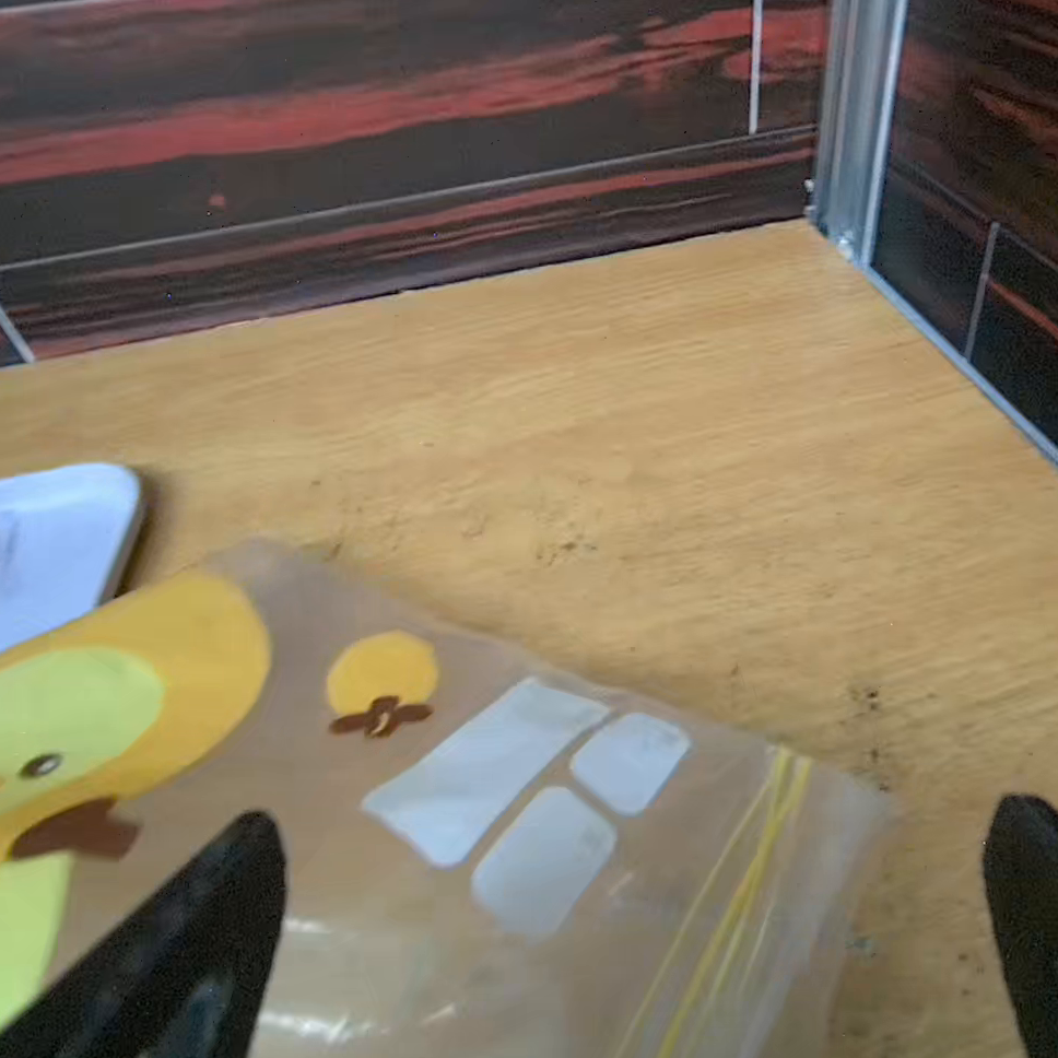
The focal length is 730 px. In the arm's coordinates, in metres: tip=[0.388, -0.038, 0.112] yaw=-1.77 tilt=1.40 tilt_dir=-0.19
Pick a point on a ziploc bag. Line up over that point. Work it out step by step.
Ziploc bag: at (576, 872)
Spot straight below the gripper: (642, 984)
Error right in the image ≈ -0.011 m
Error up in the image ≈ 0.016 m
Image right, in the arm's axes = (cos(yaw), sin(yaw)) = (cos(-1.77), sin(-1.77)) = (-0.198, -0.980)
Image up, in the arm's axes = (-sin(yaw), cos(yaw)) = (0.980, -0.198)
Move = error right × image right + error up × image up = -0.011 × (-0.198, -0.980) + 0.016 × (0.980, -0.198) = (0.018, 0.008) m
Goal = tip + move = (0.388, -0.038) + (0.018, 0.008) = (0.406, -0.030) m
Distance to move = √(0.018² + 0.008²) = 0.01970 m
Lined up already (within 0.02 m)? 0.01970 < 0.02, so yes
